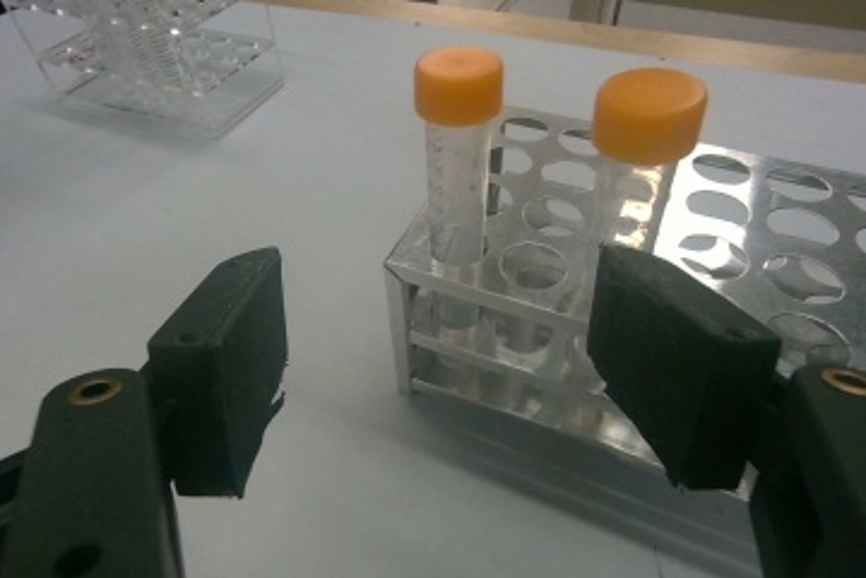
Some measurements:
Query: Which horizontal direction in the frame leads the orange cap near (650, 99) to the perforated metal rack near (785, 232)?
(A) right
(B) left
Result: A
Query: is the orange cap near (650, 99) narrow enough for a gripper opening of 5 cm?
(A) Yes
(B) No
Result: A
Query: vertically in the picture, does the orange cap near (650, 99) go down or up to reach the perforated metal rack near (785, 232)?
(A) up
(B) down
Result: B
